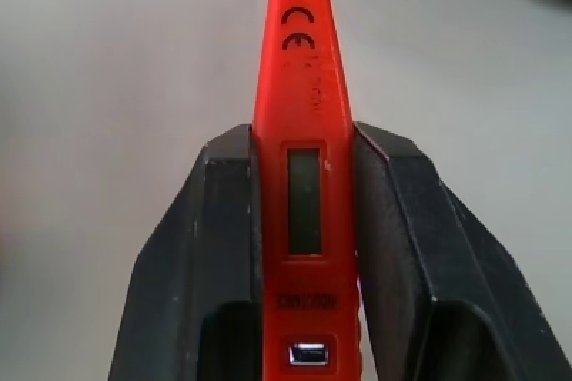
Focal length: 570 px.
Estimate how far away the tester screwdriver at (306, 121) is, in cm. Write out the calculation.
Real size ≈ 1.5 cm
Edge pixels: (252, 123), (351, 120)
Apparent size = √((351 − 252)² + (123 − 120)²) = 99 px
Depth = focal length × real size ÷ apparent size = 570 × 1.5 ÷ 99 = 8.6 cm
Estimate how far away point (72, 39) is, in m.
0.12
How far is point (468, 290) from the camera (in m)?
0.06
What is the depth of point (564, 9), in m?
0.13
